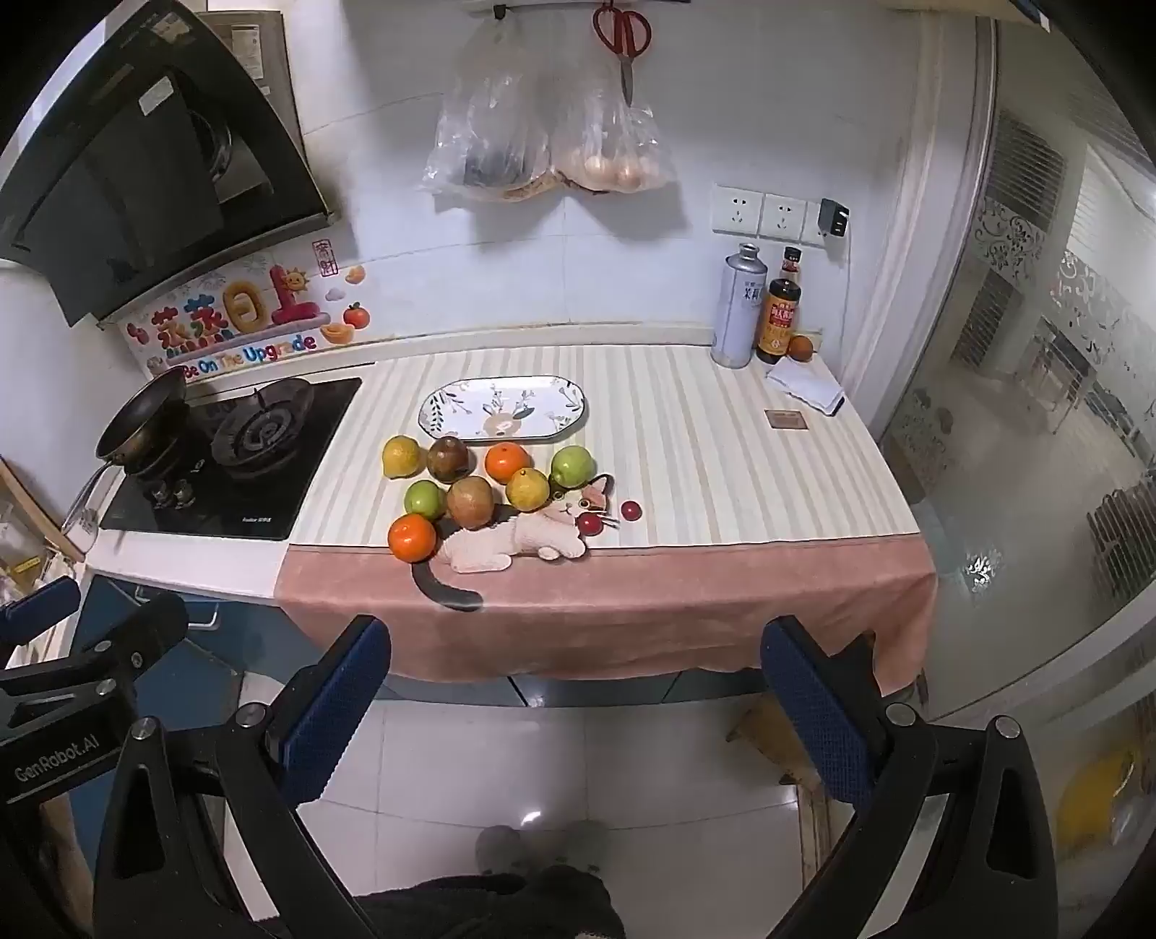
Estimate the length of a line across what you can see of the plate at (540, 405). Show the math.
Real span ~ 28.3 cm
Opposite edges: (419, 412), (585, 406)
Span in pixels = sqrt((585 - 419)**2 + (412 - 406)**2) = 166 px
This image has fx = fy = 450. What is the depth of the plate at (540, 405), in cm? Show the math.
Distance = focal length * real span / span in pixels = 450 * 28.3 / 166 = 76.7 cm
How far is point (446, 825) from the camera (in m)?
0.92
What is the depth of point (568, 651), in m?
0.60
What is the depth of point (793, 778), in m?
0.94
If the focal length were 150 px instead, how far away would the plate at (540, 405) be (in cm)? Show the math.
Distance = focal length * real span / span in pixels = 150 * 28.3 / 166 = 25.6 cm
